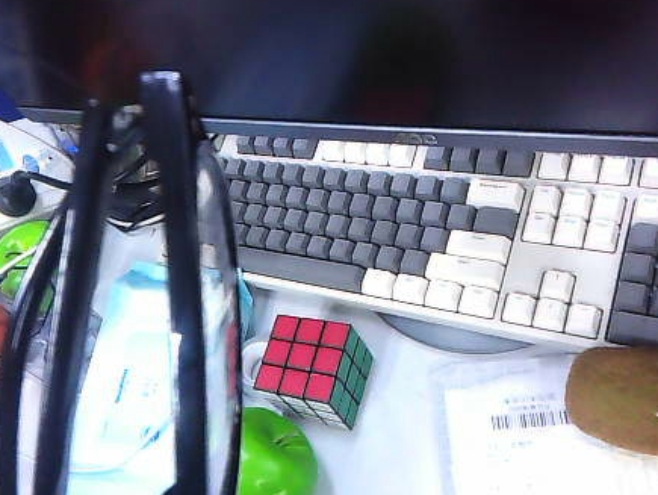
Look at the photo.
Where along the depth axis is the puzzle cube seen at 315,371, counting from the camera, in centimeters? 45.4
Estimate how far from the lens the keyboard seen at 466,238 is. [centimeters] 48.2
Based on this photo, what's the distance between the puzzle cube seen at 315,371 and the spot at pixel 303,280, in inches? 3.4
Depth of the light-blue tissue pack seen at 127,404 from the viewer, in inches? 19.9
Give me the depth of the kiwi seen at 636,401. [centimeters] 38.0
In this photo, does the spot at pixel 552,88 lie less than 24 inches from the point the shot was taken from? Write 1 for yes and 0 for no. 1
